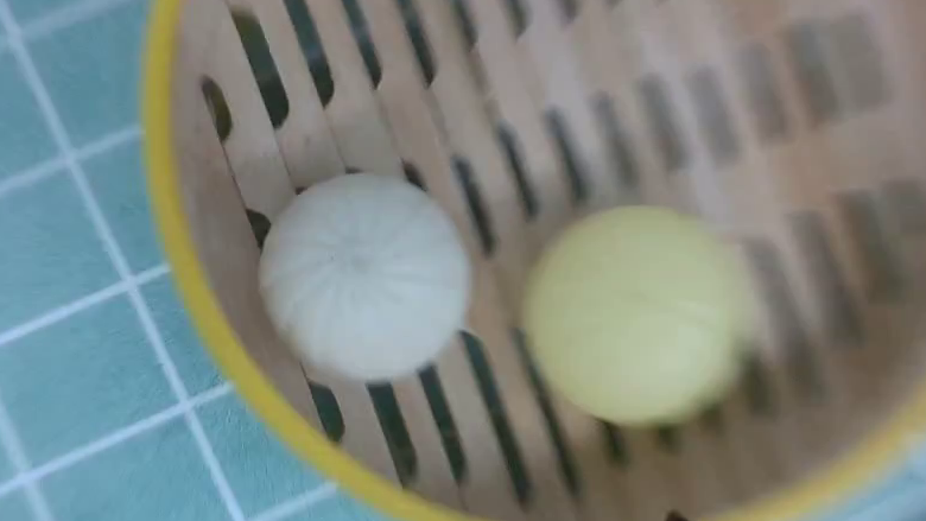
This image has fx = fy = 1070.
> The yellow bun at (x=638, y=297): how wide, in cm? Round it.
6 centimeters
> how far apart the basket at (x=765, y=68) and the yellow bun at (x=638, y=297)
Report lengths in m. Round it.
0.09 meters
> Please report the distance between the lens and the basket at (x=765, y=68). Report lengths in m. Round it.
0.31 meters
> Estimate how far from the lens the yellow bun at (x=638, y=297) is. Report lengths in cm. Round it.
27 centimeters
